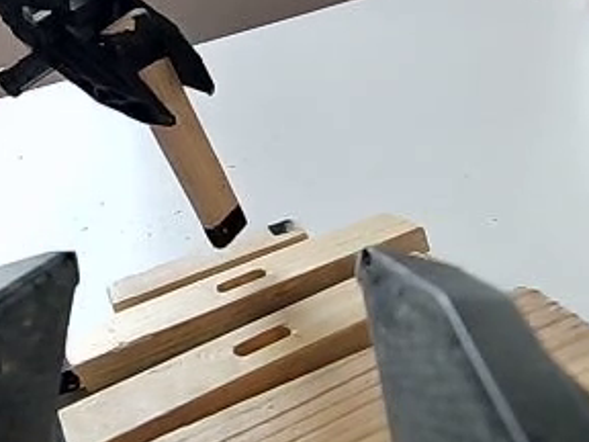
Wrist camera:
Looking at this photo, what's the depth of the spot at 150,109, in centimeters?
29.1 centimeters
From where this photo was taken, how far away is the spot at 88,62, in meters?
0.284 meters
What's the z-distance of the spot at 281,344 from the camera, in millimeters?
286 millimeters
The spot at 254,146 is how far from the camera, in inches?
21.6 inches
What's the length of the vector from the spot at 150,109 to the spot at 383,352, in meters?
0.225 meters
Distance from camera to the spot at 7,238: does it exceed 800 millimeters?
No
